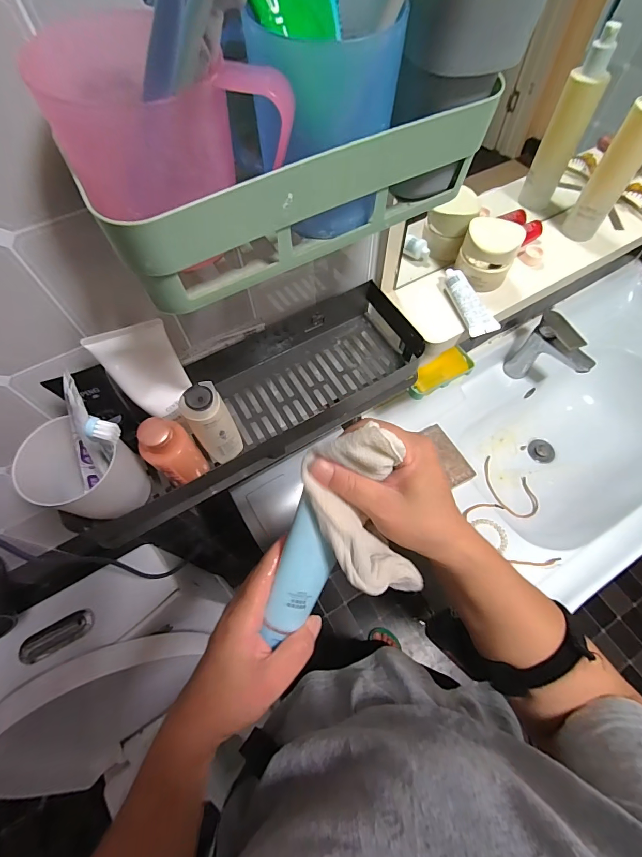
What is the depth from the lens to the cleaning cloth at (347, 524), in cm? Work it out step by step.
Edges: (353, 429), (376, 595)
Physical size parallel to the image plane ≈ 11.9 cm
Apparent size = sqrt((376 - 353)^2 + (595 - 429)^2) = 168 px
Focal length ≈ 380 px
Depth = focal length * physical size / apparent size = 380 * 11.9 / 168 = 26.9 cm
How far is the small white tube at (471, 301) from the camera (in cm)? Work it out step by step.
Edges: (446, 270), (491, 333)
Physical size parallel to the image plane ≈ 9.1 cm
Apparent size = sqrt((491 - 446)^2 + (333 - 270)^2) = 77 px
Depth = focal length * physical size / apparent size = 380 * 9.1 / 77 = 44.9 cm
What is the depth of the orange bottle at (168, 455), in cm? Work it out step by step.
Edges: (142, 422), (198, 478)
Physical size parallel to the image plane ≈ 7.4 cm
Apparent size = sqrt((198 - 142)^2 + (478 - 422)^2) = 79 px
Depth = focal length * physical size / apparent size = 380 * 7.4 / 79 = 35.6 cm
